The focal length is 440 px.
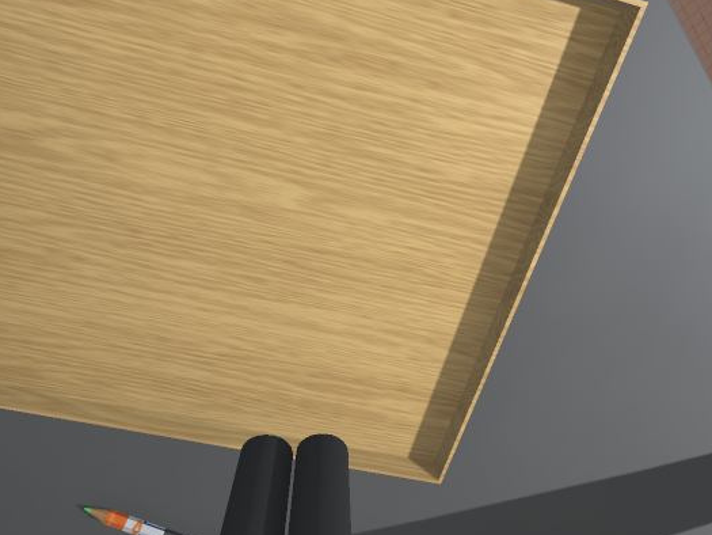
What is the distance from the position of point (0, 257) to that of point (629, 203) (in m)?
0.34

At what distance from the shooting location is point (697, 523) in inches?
13.54

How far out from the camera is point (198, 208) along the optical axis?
0.755 feet

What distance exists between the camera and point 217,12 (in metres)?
0.19

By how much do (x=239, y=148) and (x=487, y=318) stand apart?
6.62 inches

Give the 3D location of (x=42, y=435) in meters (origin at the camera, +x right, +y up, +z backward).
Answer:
(-0.205, -0.110, -0.291)

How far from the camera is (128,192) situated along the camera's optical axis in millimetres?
225

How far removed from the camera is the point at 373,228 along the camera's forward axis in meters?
0.24

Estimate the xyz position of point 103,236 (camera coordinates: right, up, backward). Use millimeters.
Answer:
(-136, 17, -235)

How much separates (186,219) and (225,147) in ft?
0.15

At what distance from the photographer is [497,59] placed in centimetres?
20.7

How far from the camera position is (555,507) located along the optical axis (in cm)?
33.2

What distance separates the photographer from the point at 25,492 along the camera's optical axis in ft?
1.02

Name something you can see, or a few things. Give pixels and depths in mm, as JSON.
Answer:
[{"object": "tray", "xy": [246, 170], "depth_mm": 223}, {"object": "pencil", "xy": [155, 532], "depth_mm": 320}]

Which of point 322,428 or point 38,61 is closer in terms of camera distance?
point 38,61

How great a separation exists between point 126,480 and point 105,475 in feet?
0.05

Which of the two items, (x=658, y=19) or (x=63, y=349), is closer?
(x=658, y=19)
